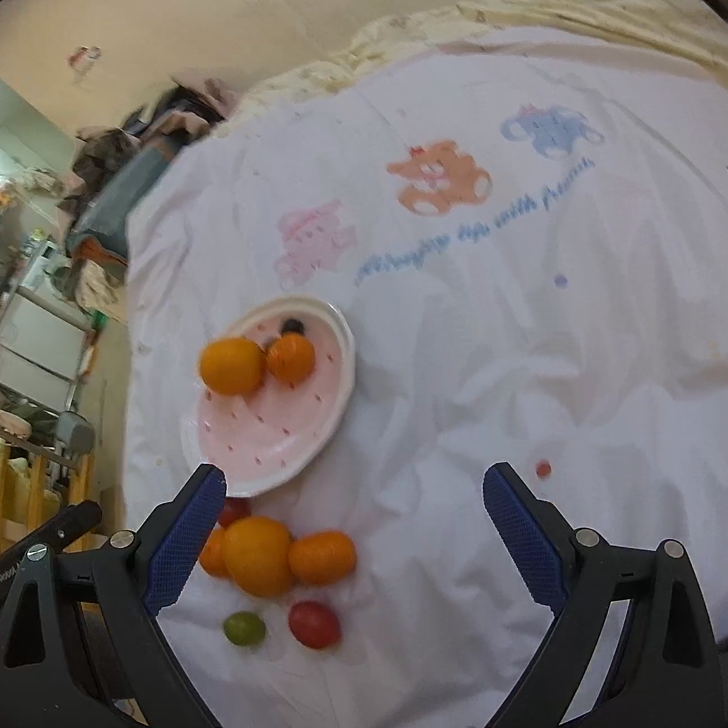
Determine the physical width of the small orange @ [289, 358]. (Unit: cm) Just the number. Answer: 4.4
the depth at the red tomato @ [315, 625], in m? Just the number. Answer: 0.177
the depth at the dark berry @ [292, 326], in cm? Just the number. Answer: 32.2
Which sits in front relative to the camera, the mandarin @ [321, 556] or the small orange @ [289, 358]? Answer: mandarin
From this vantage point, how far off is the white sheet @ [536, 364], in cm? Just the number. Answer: 21.0
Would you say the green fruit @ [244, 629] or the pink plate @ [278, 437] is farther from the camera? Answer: pink plate
